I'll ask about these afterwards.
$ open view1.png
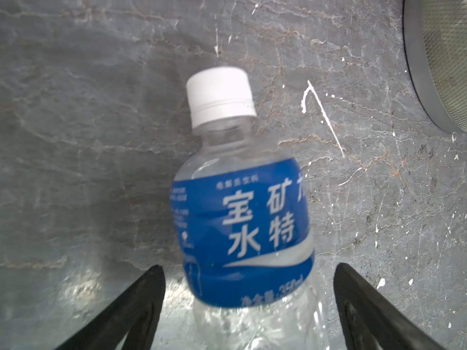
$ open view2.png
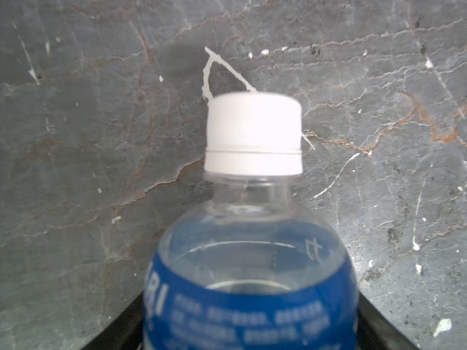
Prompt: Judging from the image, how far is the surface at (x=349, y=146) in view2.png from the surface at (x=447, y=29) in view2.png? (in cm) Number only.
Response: 8.0

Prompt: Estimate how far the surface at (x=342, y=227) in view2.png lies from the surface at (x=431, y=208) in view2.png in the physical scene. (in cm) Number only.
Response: 5.4

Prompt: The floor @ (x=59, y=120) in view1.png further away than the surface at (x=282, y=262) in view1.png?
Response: Yes

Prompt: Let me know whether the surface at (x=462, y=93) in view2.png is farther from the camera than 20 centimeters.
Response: No

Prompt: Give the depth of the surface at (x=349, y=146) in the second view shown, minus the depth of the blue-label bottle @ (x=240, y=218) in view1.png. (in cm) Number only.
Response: 2.9

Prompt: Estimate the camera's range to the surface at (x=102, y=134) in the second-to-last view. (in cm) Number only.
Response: 11.0

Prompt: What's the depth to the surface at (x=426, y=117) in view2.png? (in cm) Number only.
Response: 9.8

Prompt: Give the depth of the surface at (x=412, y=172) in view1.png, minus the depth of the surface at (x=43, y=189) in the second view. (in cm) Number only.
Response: 10.5

